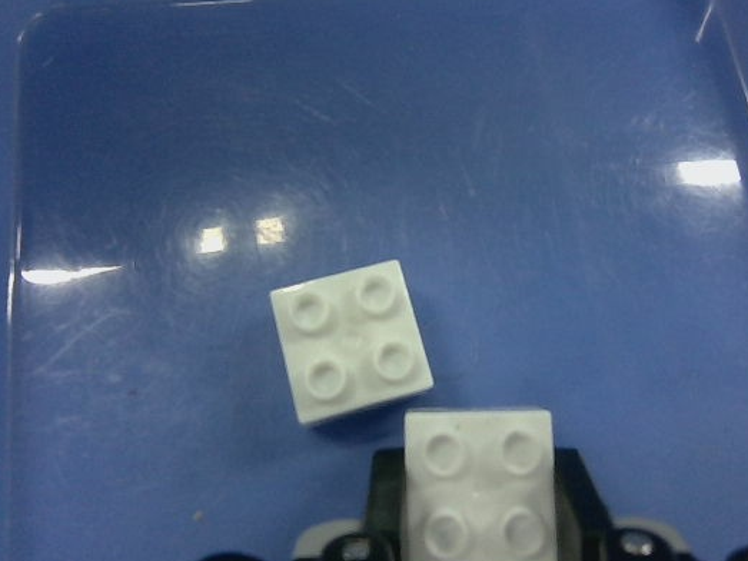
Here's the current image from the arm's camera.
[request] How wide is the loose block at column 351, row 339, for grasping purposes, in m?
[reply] about 0.032 metres
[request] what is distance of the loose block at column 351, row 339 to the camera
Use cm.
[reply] about 15.7 centimetres
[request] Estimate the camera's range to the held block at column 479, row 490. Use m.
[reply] about 0.141 metres
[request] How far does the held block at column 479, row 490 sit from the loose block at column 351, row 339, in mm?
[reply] about 44 millimetres
